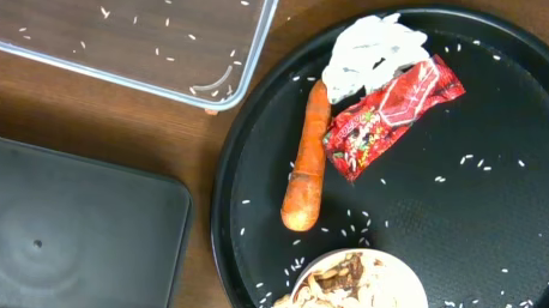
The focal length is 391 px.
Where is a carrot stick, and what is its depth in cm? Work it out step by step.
Position in the image: (304, 181)
Opposite edges: (295, 230), (327, 99)
Size in the image = √((327 - 295)² + (230 - 99)²) = 135 px
Physical size ≈ 11.3 cm
Depth = focal length · physical size / size in the image = 391 · 11.3 / 135 = 32.7 cm
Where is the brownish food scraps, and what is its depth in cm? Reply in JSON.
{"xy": [336, 306], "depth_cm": 34.3}
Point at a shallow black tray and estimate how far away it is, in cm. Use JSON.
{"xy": [30, 253], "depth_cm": 35.0}
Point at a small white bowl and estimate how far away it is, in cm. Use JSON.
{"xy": [408, 288], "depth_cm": 33.2}
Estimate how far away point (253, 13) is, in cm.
33.3
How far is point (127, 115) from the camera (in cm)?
33.9
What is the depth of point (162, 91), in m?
0.338
